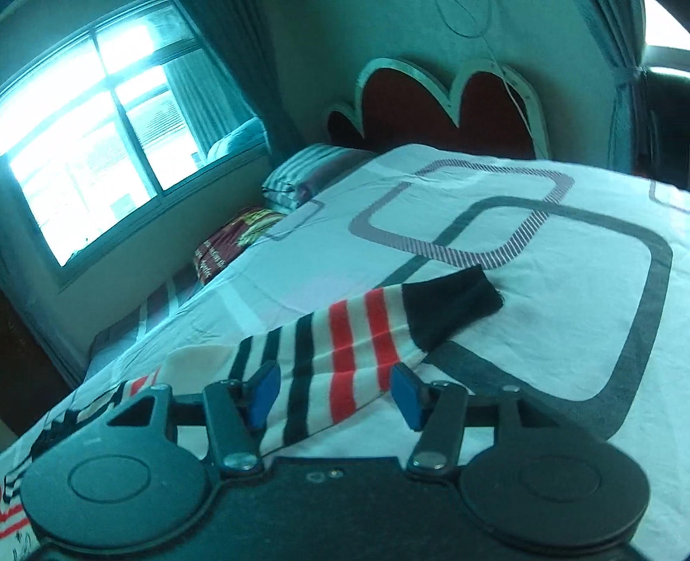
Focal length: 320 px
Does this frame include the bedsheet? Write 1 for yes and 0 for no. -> 1
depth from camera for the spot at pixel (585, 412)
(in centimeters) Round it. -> 14
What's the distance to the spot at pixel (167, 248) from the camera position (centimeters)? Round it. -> 174
